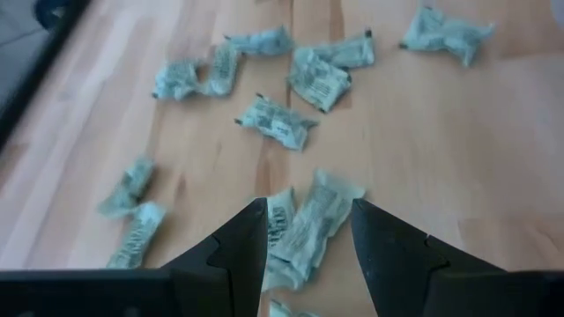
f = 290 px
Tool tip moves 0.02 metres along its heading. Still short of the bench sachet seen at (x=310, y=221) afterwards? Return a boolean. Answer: true
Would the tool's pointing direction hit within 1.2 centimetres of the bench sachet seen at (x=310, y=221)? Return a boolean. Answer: false
